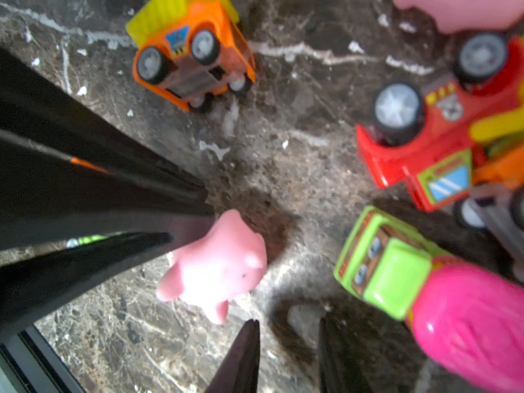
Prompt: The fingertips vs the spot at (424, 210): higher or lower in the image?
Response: lower

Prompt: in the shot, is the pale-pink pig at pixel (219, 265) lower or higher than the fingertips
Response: higher

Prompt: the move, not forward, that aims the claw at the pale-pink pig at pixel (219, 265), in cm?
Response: 2.4 to the left; 3.3 up

